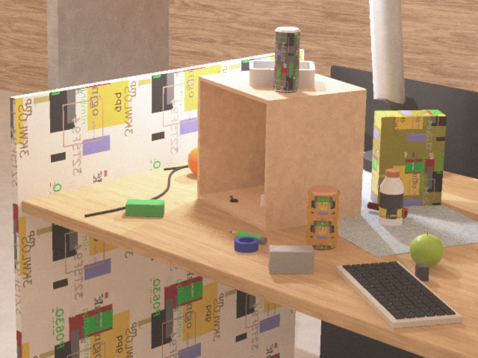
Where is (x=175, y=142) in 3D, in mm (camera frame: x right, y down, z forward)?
(-157, -90, 3327)

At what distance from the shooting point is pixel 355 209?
2.932 m

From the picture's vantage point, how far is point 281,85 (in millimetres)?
2812

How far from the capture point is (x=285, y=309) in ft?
12.373

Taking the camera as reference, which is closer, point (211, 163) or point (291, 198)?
point (291, 198)

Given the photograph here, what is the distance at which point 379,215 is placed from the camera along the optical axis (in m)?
2.895

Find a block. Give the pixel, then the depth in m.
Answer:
(145, 208), 2.907 m

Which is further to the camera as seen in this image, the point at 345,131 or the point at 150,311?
the point at 150,311

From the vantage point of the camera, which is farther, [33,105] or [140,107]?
[140,107]

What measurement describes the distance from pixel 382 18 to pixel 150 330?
97.7cm

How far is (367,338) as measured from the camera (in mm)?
3801

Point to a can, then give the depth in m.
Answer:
(323, 217), 2.691 m

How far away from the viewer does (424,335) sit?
7.489 ft

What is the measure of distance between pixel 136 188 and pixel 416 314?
3.253ft

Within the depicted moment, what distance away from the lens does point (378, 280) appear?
2.502 m

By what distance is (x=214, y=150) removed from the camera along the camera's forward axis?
9.975 feet

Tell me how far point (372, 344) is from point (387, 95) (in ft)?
2.841

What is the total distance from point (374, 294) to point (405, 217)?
537mm

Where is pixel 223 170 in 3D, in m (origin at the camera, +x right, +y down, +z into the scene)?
(-0.035, -0.020, 3.067)
